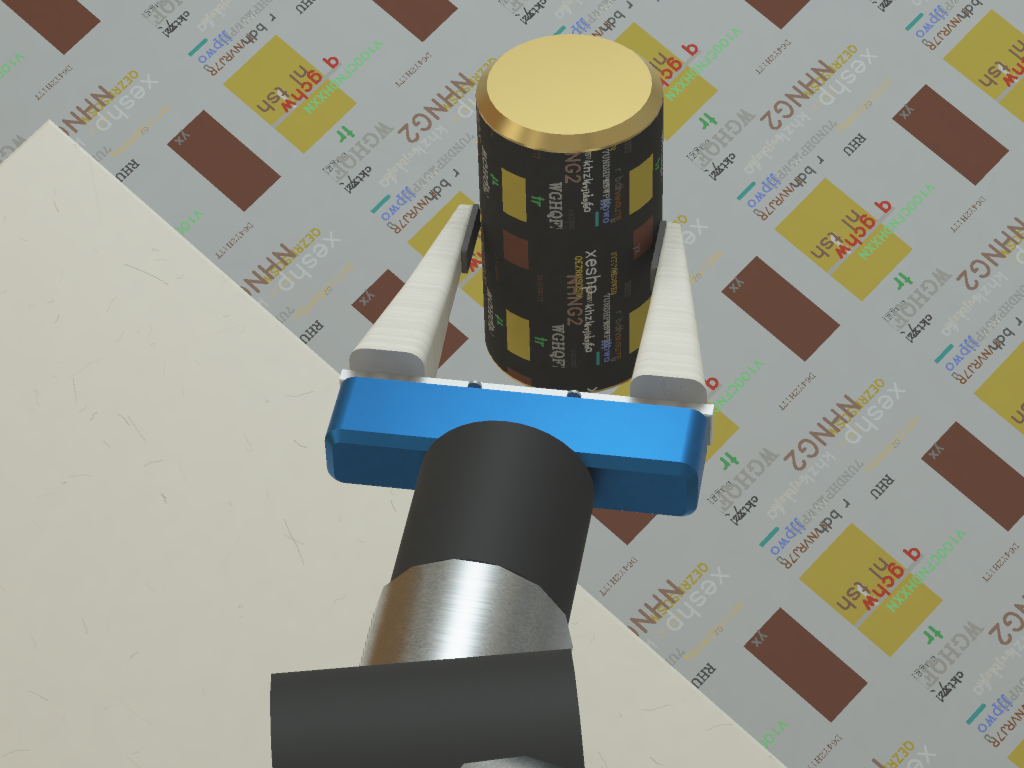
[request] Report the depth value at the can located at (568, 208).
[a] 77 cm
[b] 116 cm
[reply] b
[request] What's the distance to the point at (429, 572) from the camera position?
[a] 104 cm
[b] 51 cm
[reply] a
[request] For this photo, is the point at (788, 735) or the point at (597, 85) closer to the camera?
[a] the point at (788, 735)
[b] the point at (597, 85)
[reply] b
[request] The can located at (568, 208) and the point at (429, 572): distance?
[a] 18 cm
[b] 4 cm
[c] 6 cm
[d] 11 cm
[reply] a
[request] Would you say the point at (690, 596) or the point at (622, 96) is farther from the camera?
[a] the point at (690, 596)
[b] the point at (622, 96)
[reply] a
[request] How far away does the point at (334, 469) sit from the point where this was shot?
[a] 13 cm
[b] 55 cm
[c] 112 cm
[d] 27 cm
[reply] c
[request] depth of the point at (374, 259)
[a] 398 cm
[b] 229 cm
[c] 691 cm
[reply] b
